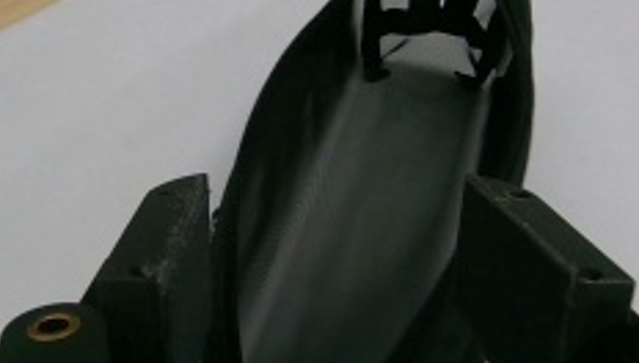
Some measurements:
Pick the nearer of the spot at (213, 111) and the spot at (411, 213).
The spot at (411, 213), I think.
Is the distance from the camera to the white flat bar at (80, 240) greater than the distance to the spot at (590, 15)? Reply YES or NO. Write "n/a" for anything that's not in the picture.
n/a
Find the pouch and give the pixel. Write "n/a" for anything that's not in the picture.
(359, 169)
